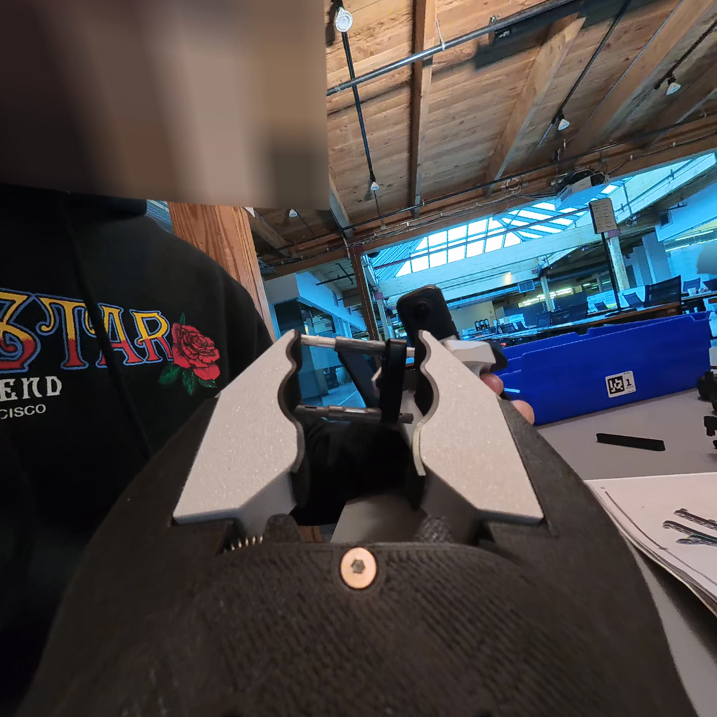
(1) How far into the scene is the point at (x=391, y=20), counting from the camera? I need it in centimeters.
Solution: about 237.2cm
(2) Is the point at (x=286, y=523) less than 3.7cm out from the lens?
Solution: no
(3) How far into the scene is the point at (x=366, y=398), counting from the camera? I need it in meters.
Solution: about 1.080m
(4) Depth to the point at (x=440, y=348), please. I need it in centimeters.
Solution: about 11.5cm
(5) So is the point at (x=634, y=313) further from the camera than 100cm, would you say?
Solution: yes
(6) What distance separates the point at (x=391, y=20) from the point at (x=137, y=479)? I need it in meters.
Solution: about 3.557m
